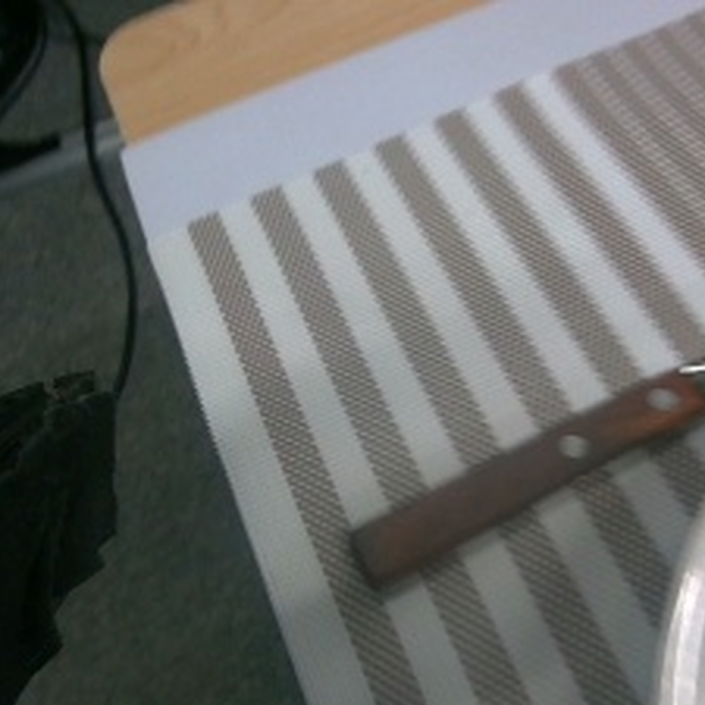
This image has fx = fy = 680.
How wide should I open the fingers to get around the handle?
0.5 inches

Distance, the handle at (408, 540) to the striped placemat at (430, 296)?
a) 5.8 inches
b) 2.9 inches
b

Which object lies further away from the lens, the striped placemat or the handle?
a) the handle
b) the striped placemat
b

